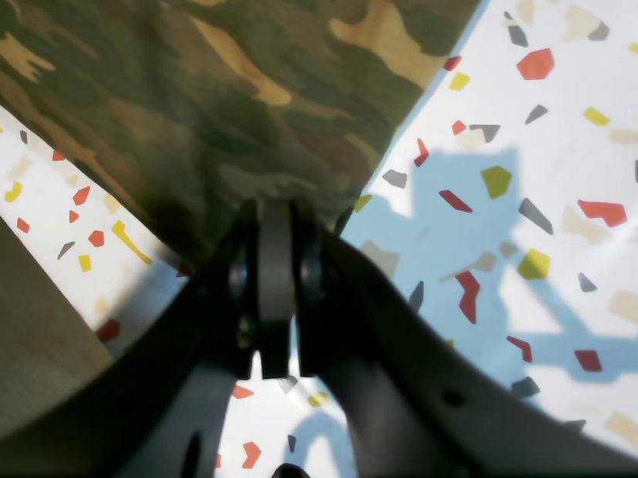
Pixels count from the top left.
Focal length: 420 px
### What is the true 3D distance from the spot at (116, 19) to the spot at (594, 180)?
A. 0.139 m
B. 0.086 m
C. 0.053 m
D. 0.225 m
D

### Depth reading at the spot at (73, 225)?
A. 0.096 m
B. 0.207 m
B

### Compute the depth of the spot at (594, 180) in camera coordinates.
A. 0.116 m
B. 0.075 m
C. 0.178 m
C

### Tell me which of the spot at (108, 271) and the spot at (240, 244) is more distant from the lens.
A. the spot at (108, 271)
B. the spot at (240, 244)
A

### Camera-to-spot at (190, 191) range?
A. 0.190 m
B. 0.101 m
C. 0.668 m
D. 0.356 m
A

